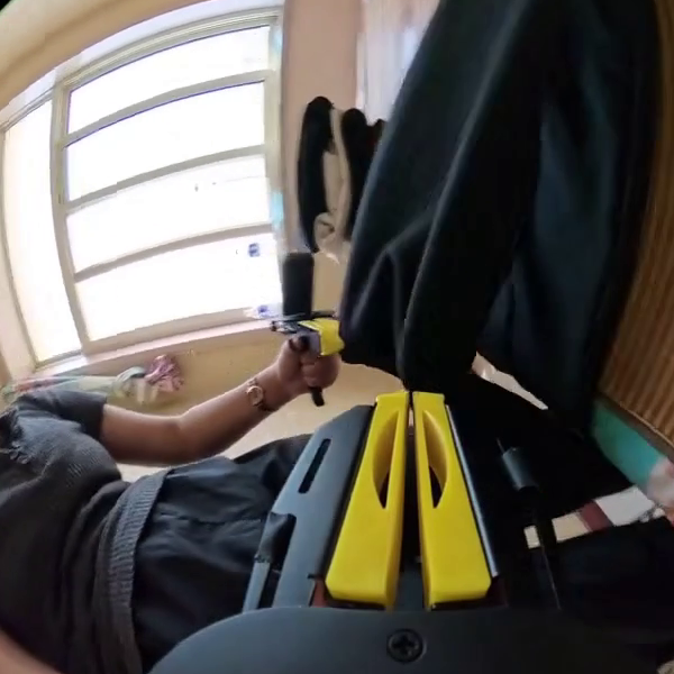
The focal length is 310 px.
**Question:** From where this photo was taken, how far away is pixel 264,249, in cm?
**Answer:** Pixel 264,249 sits about 164.6 centimeters away.

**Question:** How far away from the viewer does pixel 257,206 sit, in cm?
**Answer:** 158.3 centimeters, roughly.

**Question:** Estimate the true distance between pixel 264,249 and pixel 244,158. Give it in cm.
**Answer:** About 48.3 centimeters.

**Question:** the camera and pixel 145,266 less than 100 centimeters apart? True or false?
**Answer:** false

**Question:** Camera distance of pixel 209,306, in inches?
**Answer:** Pixel 209,306 sits about 68.6 inches away.

